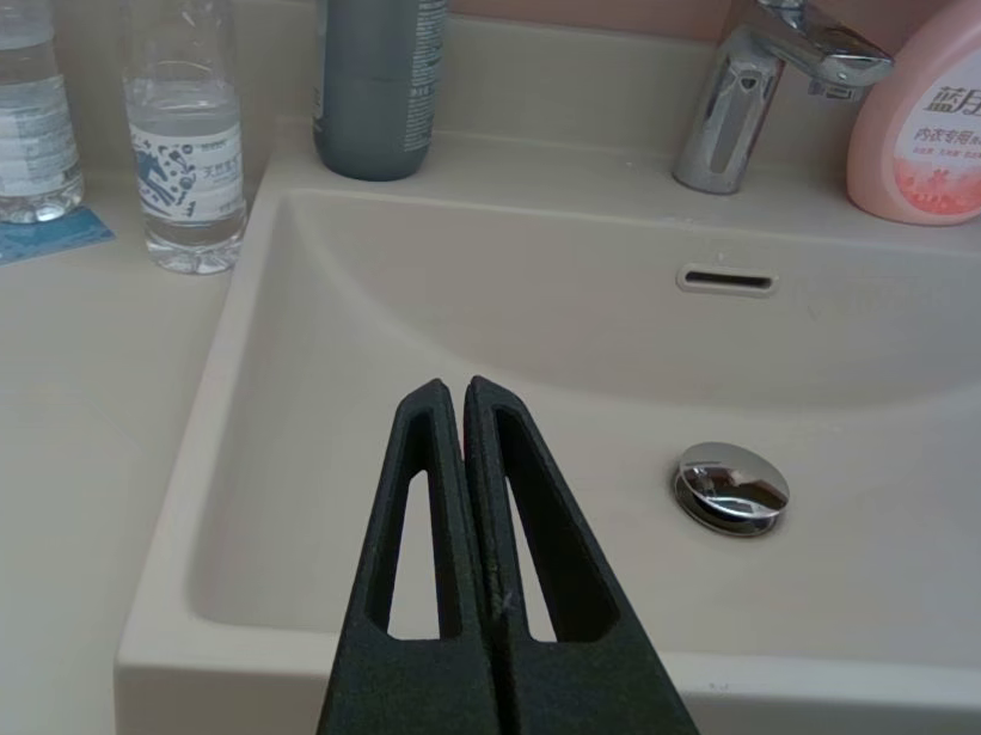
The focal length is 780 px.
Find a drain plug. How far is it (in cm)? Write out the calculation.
Pixel: (729, 485)
Edge pixels: (678, 464), (780, 515)
Size in pixels = sqrt((780 - 678)^2 + (515 - 464)^2) = 114 px
Actual size ≈ 6.3 cm
Distance from the camera = focal length * actual size / size in pixels = 780 * 6.3 / 114 = 43.1 cm
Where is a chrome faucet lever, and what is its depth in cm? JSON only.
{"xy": [746, 73], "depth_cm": 46.3}
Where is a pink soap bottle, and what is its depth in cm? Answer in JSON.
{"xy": [957, 111], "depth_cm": 46.1}
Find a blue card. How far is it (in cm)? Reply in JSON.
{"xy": [1, 243], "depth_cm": 47.7}
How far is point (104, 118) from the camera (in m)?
0.536
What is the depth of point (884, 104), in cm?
47.8
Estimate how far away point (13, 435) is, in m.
0.358
